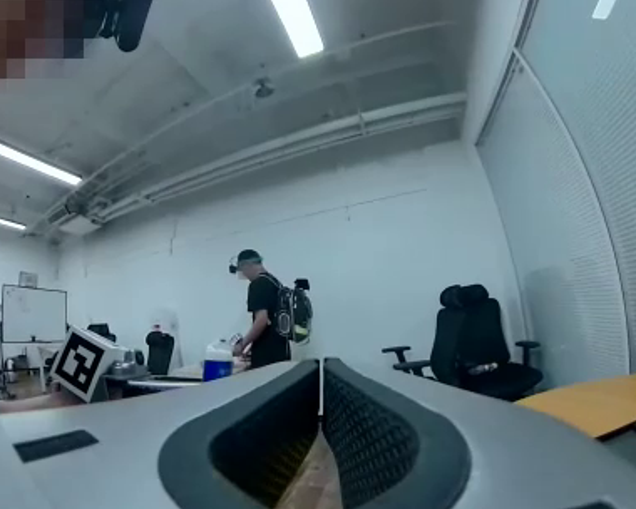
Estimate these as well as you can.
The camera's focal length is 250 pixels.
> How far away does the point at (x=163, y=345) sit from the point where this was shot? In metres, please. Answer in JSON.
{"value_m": 2.35}
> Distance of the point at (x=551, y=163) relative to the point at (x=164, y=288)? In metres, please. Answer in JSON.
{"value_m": 4.04}
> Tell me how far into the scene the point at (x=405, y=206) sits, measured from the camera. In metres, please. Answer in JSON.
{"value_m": 2.36}
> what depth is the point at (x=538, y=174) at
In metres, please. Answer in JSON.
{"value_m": 1.19}
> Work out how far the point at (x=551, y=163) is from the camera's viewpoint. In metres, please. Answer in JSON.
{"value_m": 1.03}
